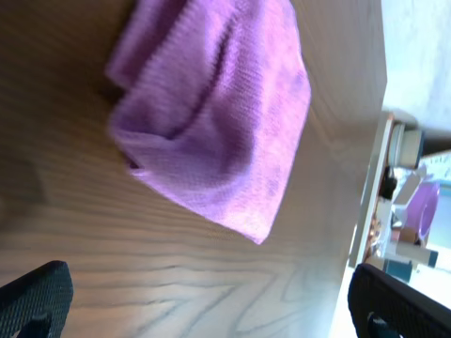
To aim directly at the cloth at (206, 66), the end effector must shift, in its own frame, up.
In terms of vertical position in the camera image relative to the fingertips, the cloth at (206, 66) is further up.
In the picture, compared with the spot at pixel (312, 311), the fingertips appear higher.
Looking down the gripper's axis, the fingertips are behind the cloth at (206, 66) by 5.8 centimeters.
